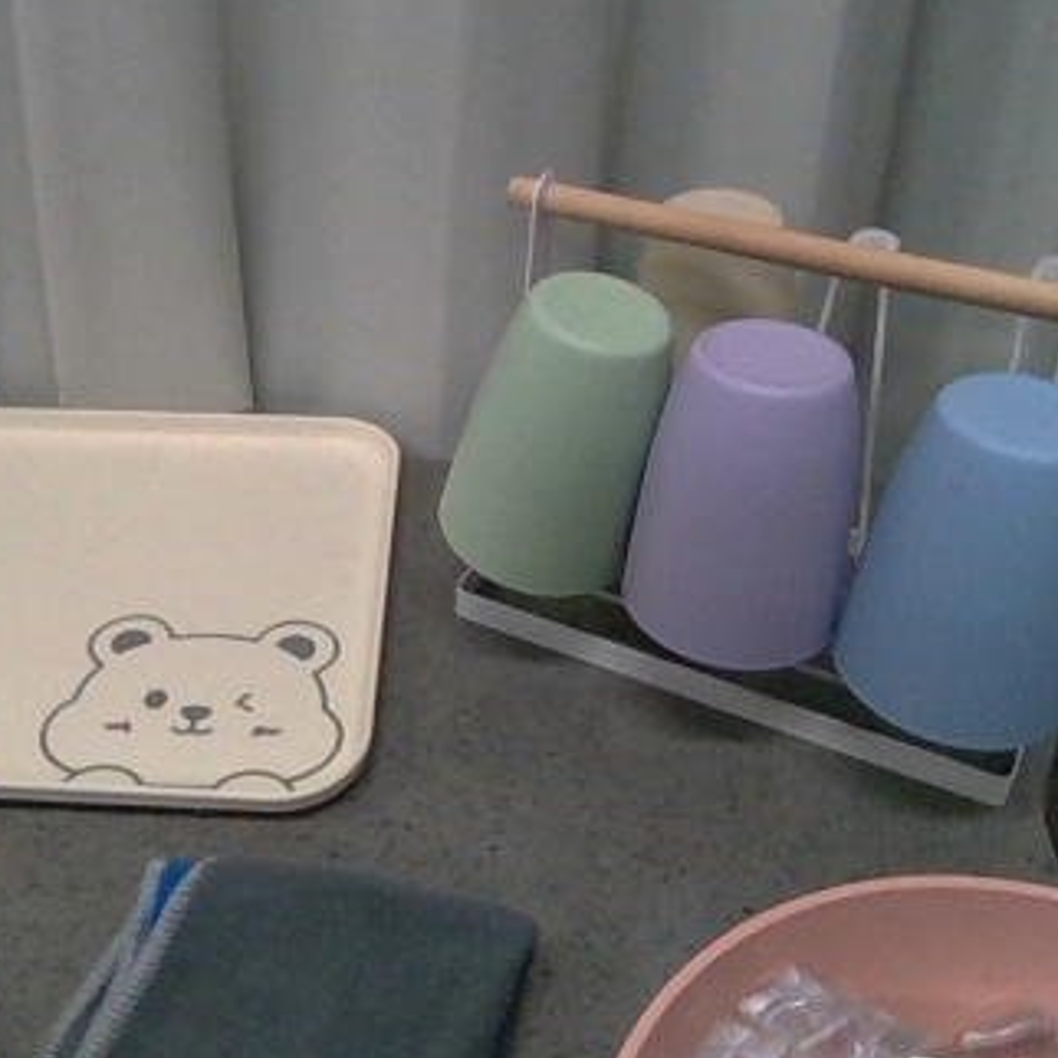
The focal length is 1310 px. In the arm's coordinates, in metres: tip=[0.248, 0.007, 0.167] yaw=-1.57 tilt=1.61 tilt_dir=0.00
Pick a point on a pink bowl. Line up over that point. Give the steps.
Pink bowl: pixel (675, 1046)
Going straight down, the gripper lands: below the image
Error right in the image ≈ 0.057 m
Error up in the image ≈ 0.132 m
Image right, in the arm's axes = (cos(yaw), sin(yaw)) = (cos(-1.57), sin(-1.57)) = (0.001, -1.000)
Image up, in the arm's axes = (-sin(yaw), cos(yaw)) = (1.000, 0.001)
Move = error right × image right + error up × image up = 0.057 × (0.001, -1.000) + 0.132 × (1.000, 0.001) = (0.132, -0.057) m
Goal = tip + move = (0.248, 0.007) + (0.132, -0.057) = (0.380, -0.050) m
Distance to move = √(0.132² + (-0.057)²) = 0.144 m
Lined up already (within 0.02 m)? 0.144 ≥ 0.02, so no
